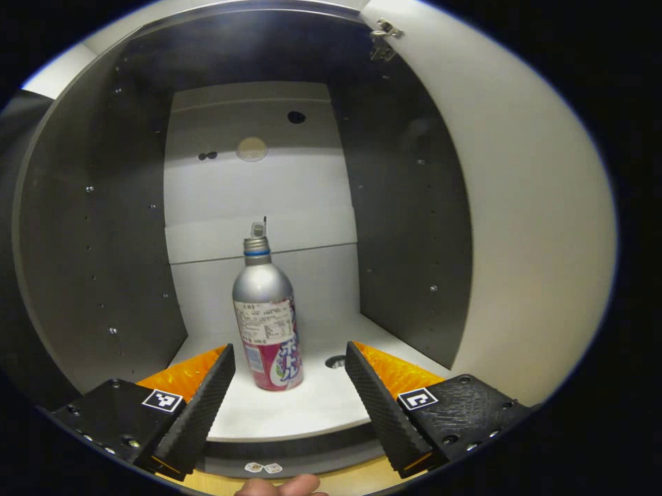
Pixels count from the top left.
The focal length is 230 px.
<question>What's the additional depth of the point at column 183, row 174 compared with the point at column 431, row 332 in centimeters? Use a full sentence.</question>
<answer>With the point at column 431, row 332 set to zero depth, the point at column 183, row 174 sits at 7.6 cm.</answer>
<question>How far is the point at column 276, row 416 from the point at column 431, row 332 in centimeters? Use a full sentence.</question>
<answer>The point at column 276, row 416 and the point at column 431, row 332 sit about 19.6 cm from each other.</answer>
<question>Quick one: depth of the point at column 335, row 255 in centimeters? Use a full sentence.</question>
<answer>The point at column 335, row 255 has a depth from the camera of 39.2 cm.</answer>
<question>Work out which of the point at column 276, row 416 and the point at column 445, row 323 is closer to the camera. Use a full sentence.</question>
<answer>Of the point at column 276, row 416 and the point at column 445, row 323, the lower depth value goes to the point at column 276, row 416.</answer>
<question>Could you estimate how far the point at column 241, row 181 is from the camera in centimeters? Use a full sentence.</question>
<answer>The camera depth at the point at column 241, row 181 is 34.0 cm.</answer>
